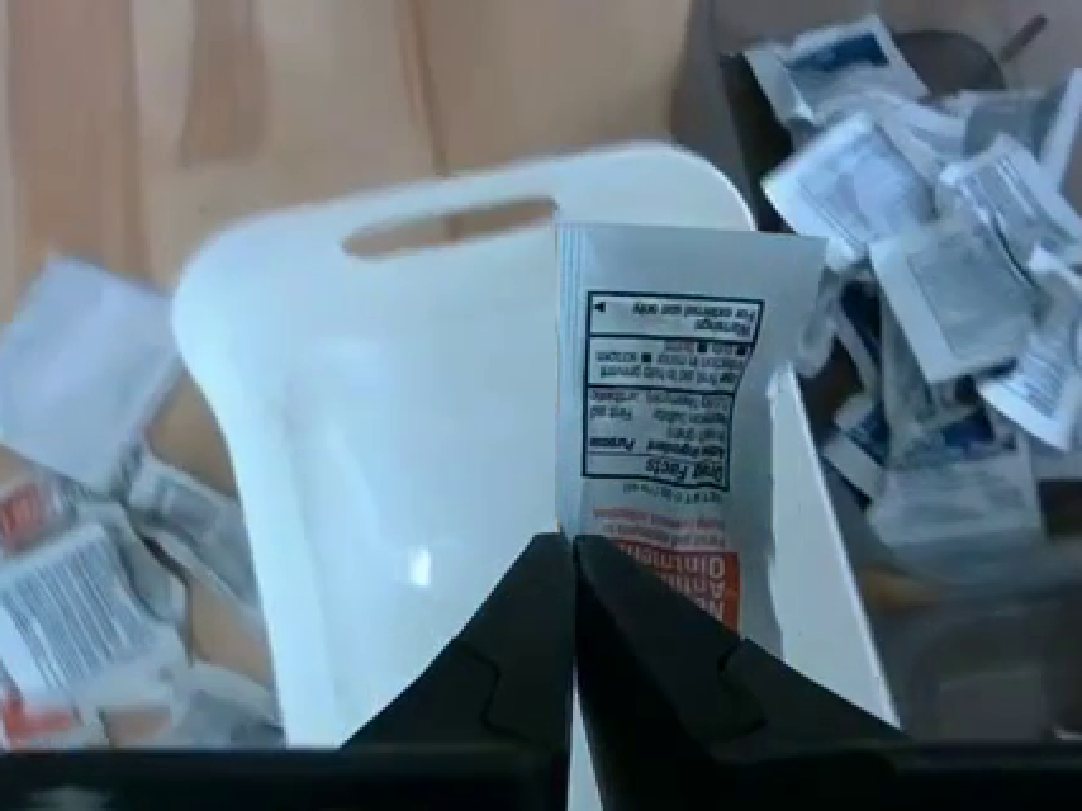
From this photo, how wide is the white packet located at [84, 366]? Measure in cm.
5.9 centimetres.
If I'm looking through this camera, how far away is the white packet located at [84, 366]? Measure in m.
0.263 metres.
